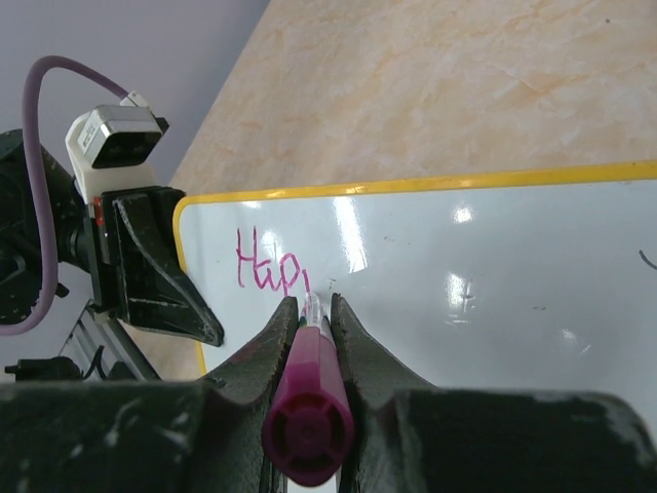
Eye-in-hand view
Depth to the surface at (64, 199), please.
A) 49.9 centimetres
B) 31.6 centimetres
B) 31.6 centimetres
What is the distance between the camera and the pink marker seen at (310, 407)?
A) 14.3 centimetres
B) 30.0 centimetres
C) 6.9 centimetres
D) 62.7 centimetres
C) 6.9 centimetres
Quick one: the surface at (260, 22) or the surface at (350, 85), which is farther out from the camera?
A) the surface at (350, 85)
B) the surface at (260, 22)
B) the surface at (260, 22)
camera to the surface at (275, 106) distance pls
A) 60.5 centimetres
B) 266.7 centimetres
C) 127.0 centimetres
A) 60.5 centimetres
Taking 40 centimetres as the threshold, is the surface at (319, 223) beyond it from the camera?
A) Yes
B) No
B) No
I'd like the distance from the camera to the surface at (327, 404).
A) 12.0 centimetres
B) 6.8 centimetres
B) 6.8 centimetres
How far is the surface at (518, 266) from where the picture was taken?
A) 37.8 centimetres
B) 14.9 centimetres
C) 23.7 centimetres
B) 14.9 centimetres
